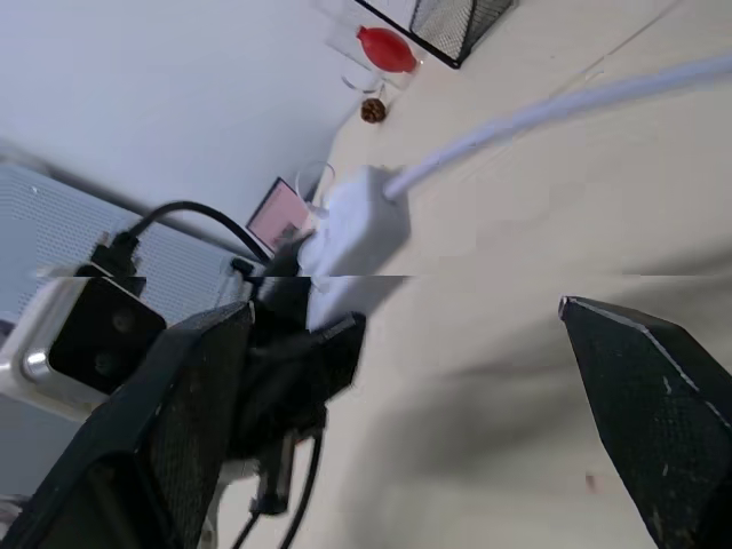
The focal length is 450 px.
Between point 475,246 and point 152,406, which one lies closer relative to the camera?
point 152,406

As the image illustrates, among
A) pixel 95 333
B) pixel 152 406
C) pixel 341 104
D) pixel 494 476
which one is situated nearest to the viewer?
pixel 152 406

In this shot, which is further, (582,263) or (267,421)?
(582,263)

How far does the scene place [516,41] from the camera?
373 mm

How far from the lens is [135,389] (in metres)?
0.06

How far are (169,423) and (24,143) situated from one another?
4.037 ft

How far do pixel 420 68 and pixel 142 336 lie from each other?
0.53m

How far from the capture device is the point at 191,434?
68 mm

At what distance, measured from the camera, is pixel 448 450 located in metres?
0.24

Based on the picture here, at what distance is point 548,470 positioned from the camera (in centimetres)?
18.3

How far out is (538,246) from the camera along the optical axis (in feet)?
0.80

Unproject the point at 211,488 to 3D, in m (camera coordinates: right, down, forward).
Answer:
(-0.026, 0.037, 0.077)

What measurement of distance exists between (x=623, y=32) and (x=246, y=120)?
74.0cm

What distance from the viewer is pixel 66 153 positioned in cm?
101.3

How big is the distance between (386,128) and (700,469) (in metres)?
0.60

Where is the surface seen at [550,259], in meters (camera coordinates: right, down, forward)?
(0.098, -0.008, 0.232)

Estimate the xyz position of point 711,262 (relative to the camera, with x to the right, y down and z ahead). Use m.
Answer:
(0.127, -0.004, 0.160)

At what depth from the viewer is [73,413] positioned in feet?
0.53

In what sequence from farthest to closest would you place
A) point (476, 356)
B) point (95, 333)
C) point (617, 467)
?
point (476, 356), point (95, 333), point (617, 467)

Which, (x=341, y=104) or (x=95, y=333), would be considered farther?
(x=341, y=104)

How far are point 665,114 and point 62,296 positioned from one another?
26.4 centimetres

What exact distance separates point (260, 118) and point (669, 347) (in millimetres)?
889

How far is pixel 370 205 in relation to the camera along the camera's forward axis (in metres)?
0.12
